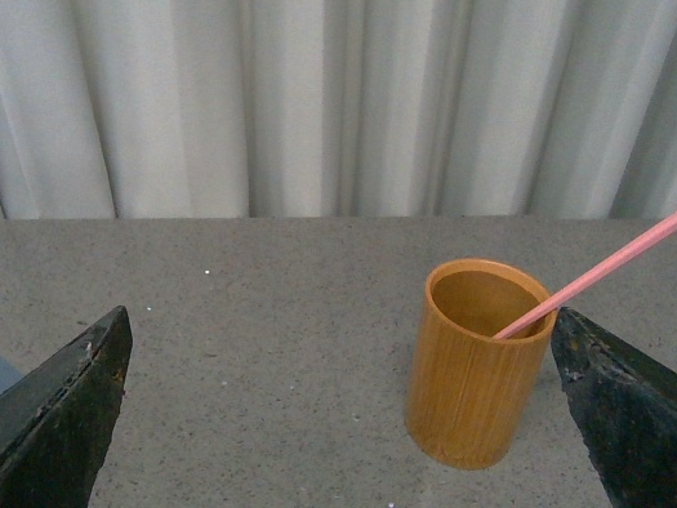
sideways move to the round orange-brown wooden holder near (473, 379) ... 11 cm right
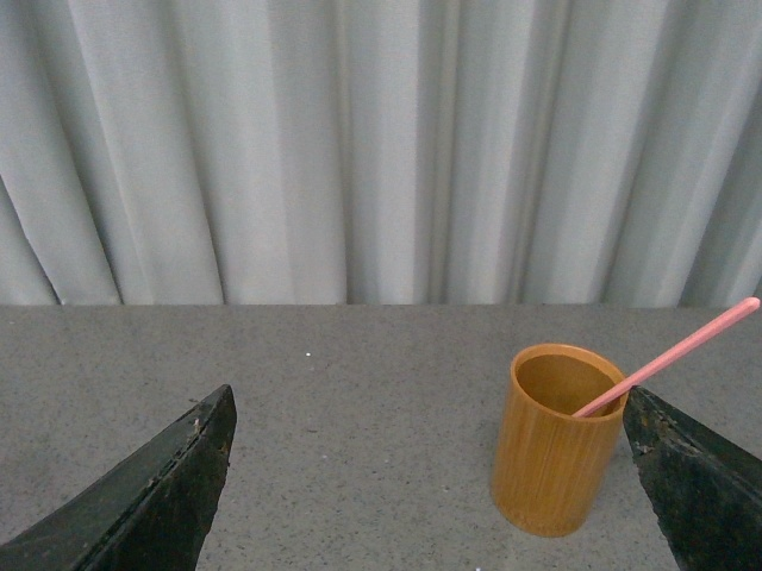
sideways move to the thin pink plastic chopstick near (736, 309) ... 20 cm right
